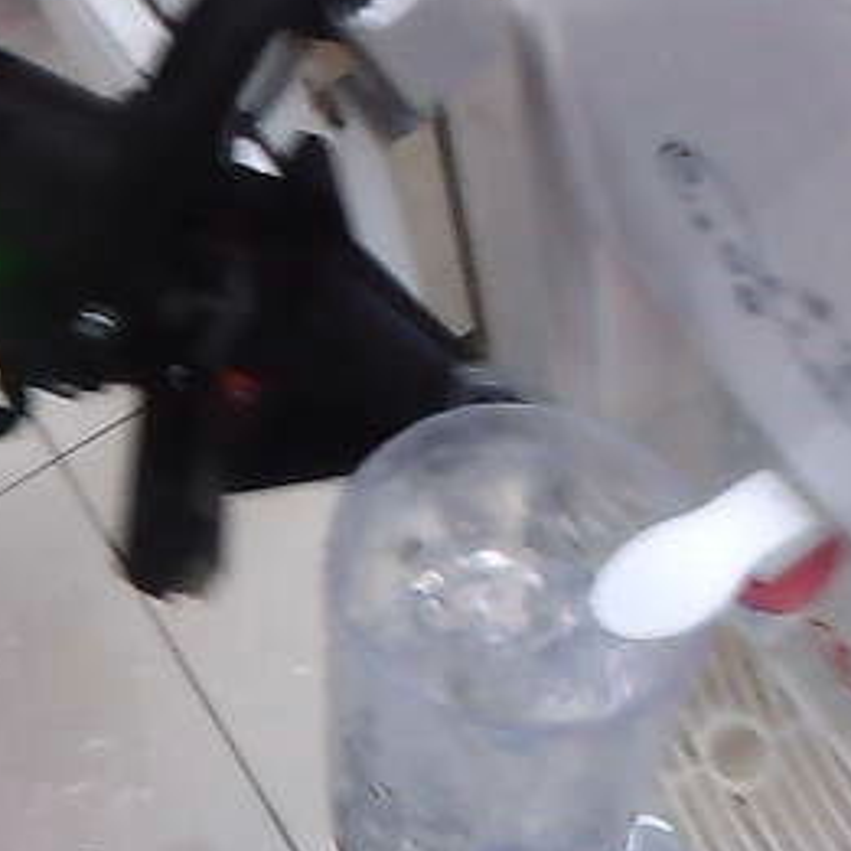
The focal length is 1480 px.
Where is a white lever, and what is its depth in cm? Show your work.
Pixel: (718, 549)
Opposite edges: (676, 517), (732, 601)
Span in the image = √((732 − 676)² + (601 − 517)²) = 101 px
Actual span ≈ 1.8 cm
Depth = focal length × actual span ÷ span in the image = 1480 × 1.8 ÷ 101 = 26.4 cm
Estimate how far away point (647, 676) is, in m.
0.266
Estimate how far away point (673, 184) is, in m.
0.247
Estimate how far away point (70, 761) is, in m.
1.093
